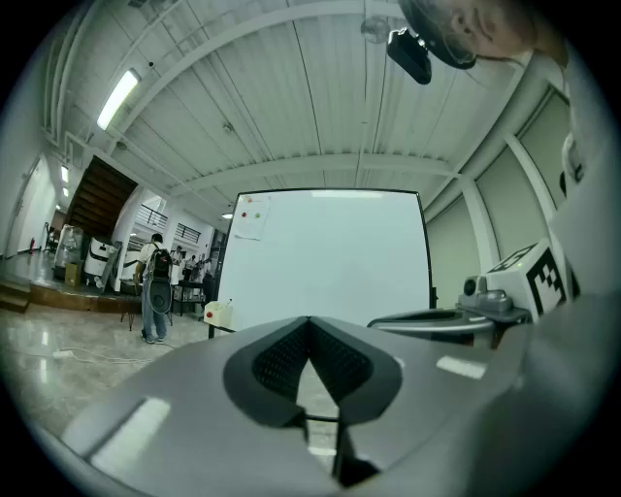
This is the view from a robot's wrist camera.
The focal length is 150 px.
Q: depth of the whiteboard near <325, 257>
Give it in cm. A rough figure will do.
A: 69 centimetres
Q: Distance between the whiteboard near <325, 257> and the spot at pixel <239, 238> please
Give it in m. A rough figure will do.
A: 0.51 metres
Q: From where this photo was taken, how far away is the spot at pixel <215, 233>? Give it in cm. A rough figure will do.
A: 389 centimetres
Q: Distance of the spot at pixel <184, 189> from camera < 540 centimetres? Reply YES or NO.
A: YES
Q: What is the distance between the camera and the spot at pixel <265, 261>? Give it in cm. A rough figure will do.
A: 74 centimetres
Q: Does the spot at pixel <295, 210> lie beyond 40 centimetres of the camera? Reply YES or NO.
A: YES
